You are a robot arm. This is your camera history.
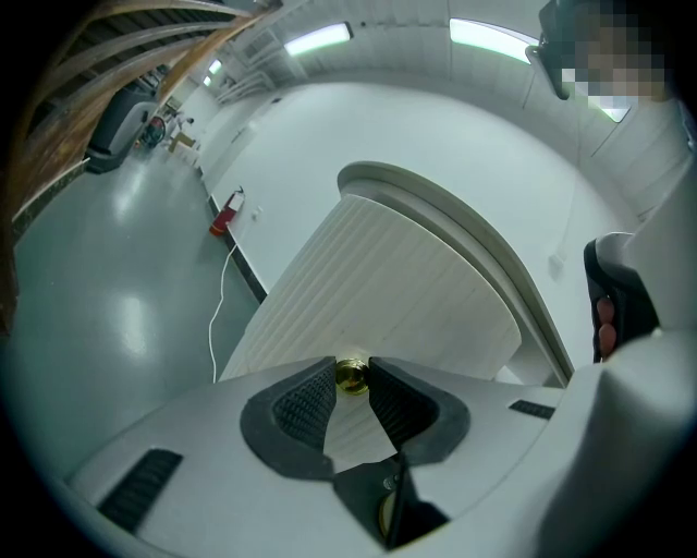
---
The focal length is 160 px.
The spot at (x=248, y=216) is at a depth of 1154mm.
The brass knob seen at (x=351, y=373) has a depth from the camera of 93mm.
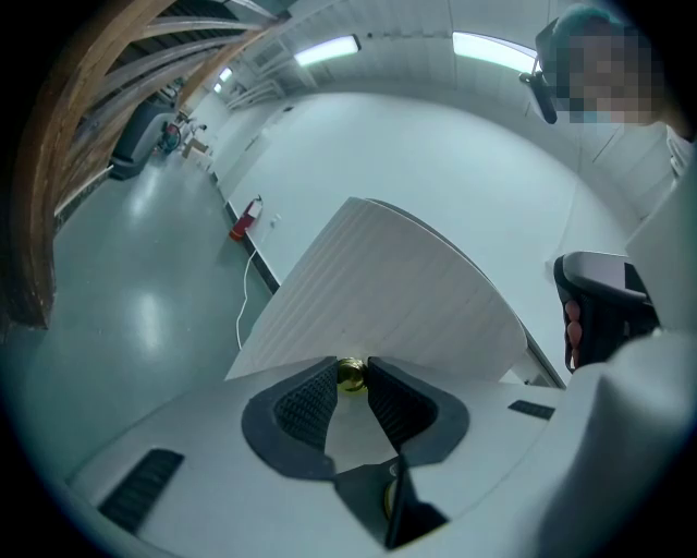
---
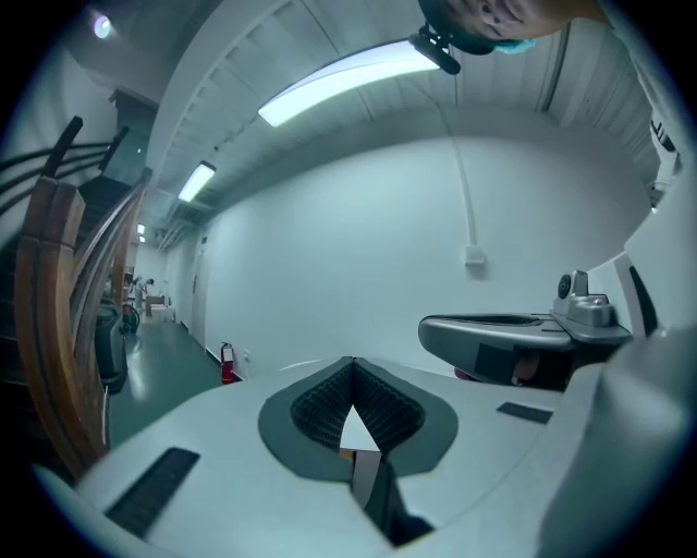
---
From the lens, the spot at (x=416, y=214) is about 855mm away.
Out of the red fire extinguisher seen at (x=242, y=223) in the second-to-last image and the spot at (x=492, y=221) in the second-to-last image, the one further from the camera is the red fire extinguisher seen at (x=242, y=223) in the second-to-last image.
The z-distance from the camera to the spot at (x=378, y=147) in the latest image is 1018mm.
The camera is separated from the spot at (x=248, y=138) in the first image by 1534mm.
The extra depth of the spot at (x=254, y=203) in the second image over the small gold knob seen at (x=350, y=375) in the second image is 1134mm.
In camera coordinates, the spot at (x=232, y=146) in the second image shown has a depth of 2340mm.
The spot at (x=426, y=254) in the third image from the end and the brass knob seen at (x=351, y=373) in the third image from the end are 90mm apart.
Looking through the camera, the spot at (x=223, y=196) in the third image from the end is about 1386mm away.
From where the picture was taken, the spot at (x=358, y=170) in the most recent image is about 1060mm away.
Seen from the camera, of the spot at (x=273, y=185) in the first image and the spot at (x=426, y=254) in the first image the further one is the spot at (x=273, y=185) in the first image.
